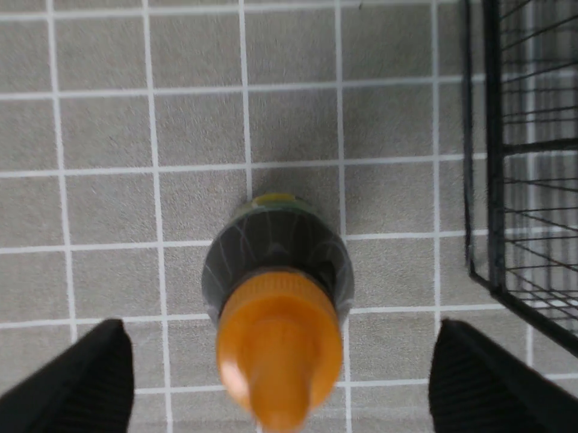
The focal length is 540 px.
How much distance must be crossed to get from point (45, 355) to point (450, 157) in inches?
9.39

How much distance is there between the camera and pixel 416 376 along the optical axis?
29.1 cm

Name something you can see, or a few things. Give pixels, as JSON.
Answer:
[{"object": "orange cap", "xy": [279, 337]}]

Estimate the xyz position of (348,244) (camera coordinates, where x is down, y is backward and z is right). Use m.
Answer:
(0.015, -0.287, 0.031)

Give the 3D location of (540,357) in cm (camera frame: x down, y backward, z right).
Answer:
(7.5, -29.2, 13.2)

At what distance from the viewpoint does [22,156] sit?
0.283 m

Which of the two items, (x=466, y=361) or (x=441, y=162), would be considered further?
(x=441, y=162)

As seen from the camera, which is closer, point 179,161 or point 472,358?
point 472,358

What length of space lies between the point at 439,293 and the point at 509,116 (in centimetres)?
9.8

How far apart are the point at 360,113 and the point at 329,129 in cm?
1.8

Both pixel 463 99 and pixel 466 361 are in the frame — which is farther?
pixel 463 99

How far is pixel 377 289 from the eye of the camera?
28.9 cm

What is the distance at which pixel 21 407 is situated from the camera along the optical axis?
0.257 ft

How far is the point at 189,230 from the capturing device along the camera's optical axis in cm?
28.5

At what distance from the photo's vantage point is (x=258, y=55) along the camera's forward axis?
0.926 feet

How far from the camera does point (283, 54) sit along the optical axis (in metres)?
0.282

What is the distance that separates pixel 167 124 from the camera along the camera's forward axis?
283mm

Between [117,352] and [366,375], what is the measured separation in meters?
0.209
